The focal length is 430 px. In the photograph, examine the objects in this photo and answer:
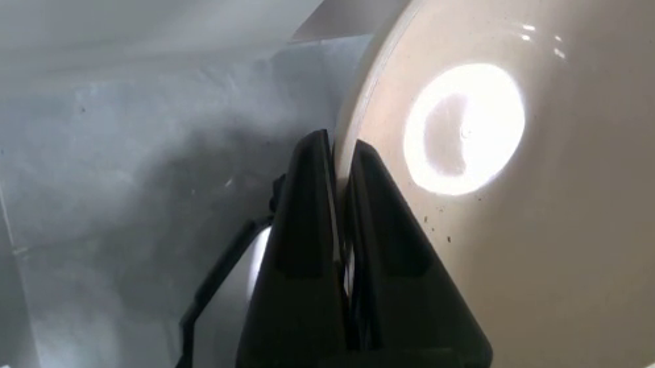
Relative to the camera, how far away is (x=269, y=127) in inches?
30.02

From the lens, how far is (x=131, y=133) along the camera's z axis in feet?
2.237

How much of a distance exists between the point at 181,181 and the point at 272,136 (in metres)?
0.176

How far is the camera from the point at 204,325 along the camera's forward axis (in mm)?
514

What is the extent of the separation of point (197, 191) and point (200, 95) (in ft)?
0.540

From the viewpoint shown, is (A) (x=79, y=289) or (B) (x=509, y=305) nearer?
(B) (x=509, y=305)

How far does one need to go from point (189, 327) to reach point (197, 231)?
0.232 meters

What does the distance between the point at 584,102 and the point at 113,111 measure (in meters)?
0.670

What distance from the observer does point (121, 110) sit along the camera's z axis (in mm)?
675

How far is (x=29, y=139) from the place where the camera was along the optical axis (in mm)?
631

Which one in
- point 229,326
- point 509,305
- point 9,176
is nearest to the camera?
point 509,305

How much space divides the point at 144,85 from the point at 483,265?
649mm

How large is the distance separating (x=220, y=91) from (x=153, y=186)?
0.197 m

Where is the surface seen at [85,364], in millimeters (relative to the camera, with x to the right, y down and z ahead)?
(-390, 290, 671)

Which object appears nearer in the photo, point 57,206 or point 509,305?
point 509,305

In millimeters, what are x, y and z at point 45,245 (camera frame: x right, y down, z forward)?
(-440, 97, 644)

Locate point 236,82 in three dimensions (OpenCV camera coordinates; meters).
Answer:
(-0.160, -0.178, 0.738)

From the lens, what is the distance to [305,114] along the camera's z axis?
2.573 feet

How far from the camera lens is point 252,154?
753 mm

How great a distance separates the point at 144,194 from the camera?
27.29 inches

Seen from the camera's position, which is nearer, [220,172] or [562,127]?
[562,127]

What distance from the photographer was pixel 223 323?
51.6cm

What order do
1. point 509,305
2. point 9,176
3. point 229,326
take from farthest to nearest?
1. point 9,176
2. point 229,326
3. point 509,305
